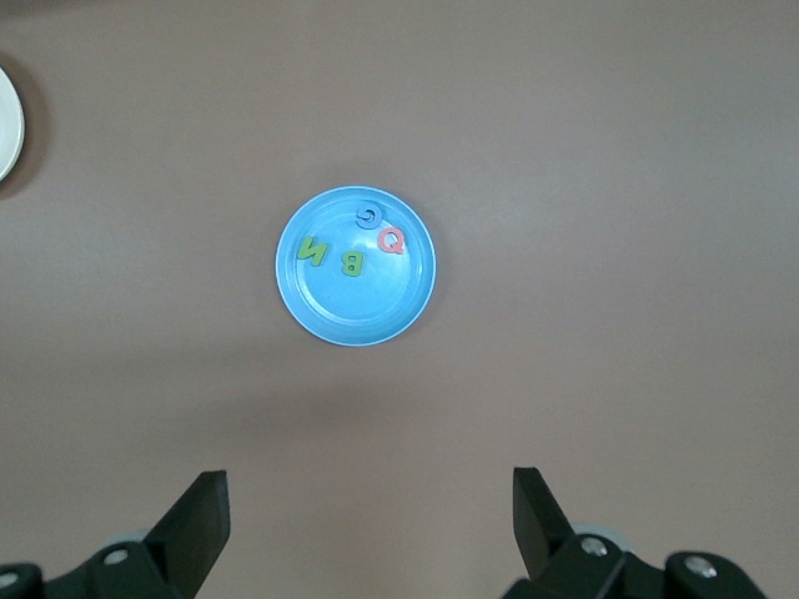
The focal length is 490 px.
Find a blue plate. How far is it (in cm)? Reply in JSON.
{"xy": [356, 255], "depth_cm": 61.7}
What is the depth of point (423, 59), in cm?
60.3
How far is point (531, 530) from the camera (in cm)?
12.7
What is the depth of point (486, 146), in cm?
61.1
